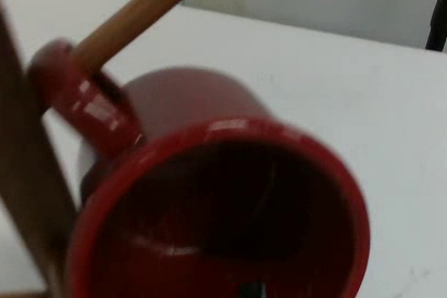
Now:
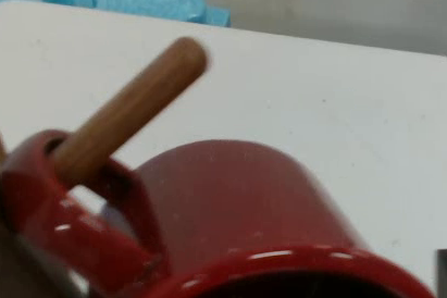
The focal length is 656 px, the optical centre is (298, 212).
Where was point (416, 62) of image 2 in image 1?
[354, 46]
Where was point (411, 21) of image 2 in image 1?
[354, 18]
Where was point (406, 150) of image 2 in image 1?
[343, 121]
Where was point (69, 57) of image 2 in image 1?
[33, 25]
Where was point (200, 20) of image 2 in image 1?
hidden
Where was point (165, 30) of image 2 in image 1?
hidden
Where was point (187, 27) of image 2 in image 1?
hidden
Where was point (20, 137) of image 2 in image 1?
out of view
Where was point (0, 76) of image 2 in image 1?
out of view
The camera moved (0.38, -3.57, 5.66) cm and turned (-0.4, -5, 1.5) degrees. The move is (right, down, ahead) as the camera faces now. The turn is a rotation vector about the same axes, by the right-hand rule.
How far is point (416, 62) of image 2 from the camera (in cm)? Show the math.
In image 1: (354, 46)
Lens distortion: small
Corrected for the turn = (354, 46) rotated by (0.4, 5, -1.5) degrees = (408, 37)
Disparity in y = 37 - 62 = -25 px
Pixels from centre = 37 - 212 = -175 px
Depth = (focal length × move down - pixels from centre × move ahead) / disparity = (656 × (-3.57) - (-175) × 5.66) / (-25) = (-2341.92 - (-990.5)) / (-25) = -1351.42 / (-25) = 54.1 cm
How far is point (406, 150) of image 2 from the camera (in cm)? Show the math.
In image 1: (343, 121)
Lens distortion: small
Corrected for the turn = (343, 121) rotated by (0.4, 5, -1.5) degrees = (399, 114)
Disparity in y = 114 - 150 = -36 px
Pixels from centre = 114 - 212 = -98 px
Depth = (focal length × move down - pixels from centre × move ahead) / disparity = (656 × (-3.57) - (-98) × 5.66) / (-36) = (-2341.92 - (-554.68)) / (-36) = -1787.24 / (-36) = 49.6 cm
